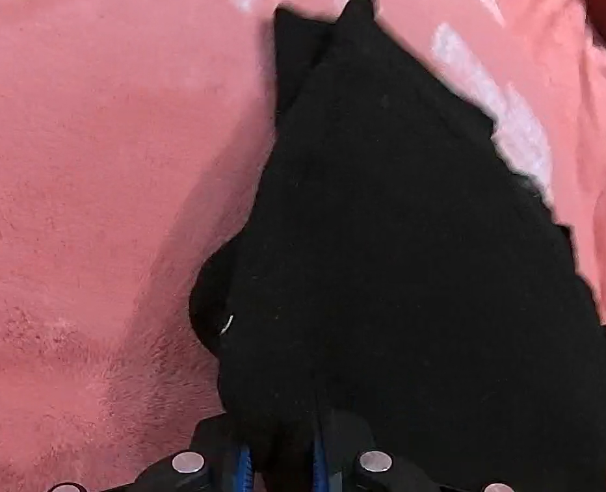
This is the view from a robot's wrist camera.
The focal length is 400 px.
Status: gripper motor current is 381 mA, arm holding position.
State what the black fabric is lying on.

The black fabric is lying on a pink fuzzy blanket.

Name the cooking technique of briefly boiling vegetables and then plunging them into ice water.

Blanching

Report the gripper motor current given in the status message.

381 mA

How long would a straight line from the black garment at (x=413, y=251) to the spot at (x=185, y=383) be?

11.6 centimetres

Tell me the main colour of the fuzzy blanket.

The blanket is mainly pink.

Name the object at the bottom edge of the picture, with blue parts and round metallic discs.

A gripper

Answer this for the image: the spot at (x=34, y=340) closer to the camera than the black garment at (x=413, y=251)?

yes

